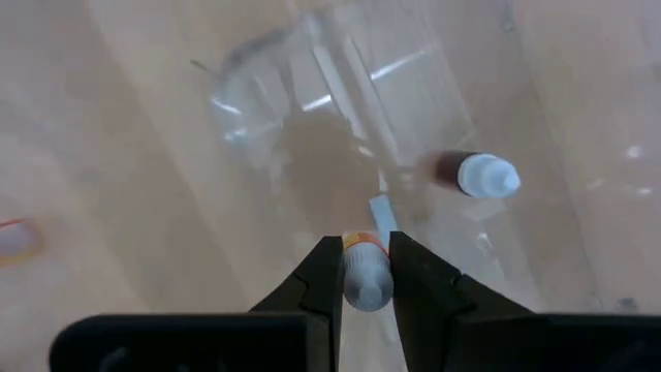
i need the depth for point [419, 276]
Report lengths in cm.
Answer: approximately 7.4 cm
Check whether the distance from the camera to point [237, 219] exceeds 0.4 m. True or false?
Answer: false
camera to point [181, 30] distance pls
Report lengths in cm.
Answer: approximately 15.0 cm
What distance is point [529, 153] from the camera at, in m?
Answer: approximately 0.164 m
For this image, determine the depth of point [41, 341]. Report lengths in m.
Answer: approximately 0.166 m
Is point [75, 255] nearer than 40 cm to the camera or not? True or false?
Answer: true
